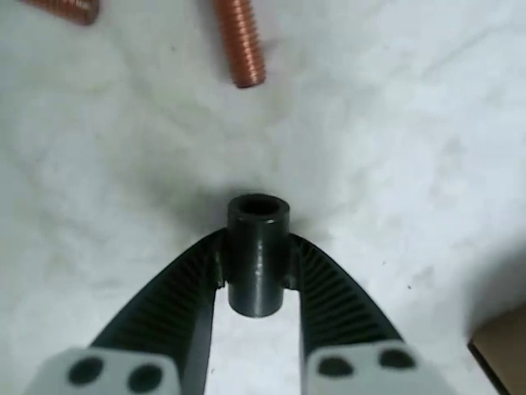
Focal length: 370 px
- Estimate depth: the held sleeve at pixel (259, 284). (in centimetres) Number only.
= 11.3
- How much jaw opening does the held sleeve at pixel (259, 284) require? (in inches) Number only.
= 0.9
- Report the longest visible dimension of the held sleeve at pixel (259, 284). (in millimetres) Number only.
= 39
